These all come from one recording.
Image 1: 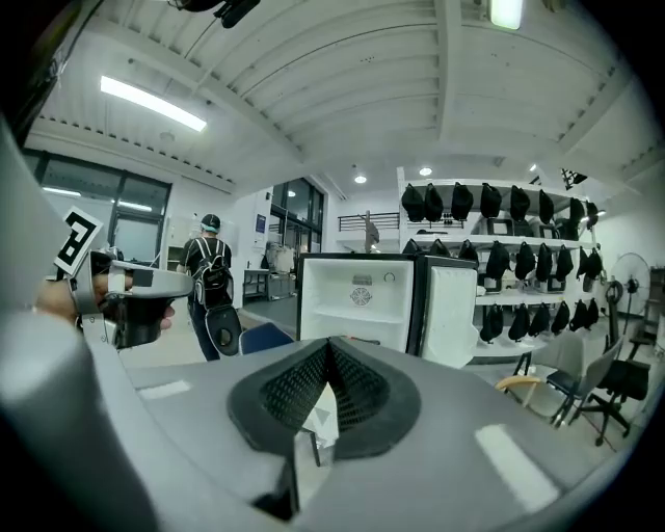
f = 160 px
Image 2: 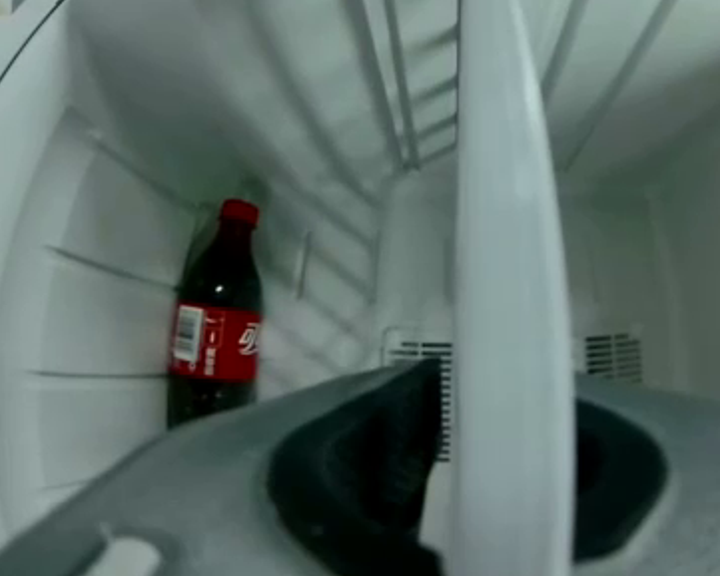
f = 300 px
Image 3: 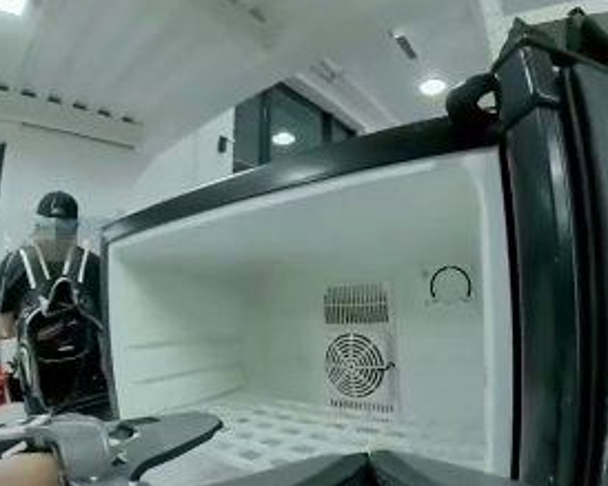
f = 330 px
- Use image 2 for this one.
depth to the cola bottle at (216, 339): 21 cm
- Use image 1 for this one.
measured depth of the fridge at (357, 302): 74 cm
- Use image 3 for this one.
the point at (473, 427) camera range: 31 cm
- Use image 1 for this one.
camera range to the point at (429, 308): 42 cm
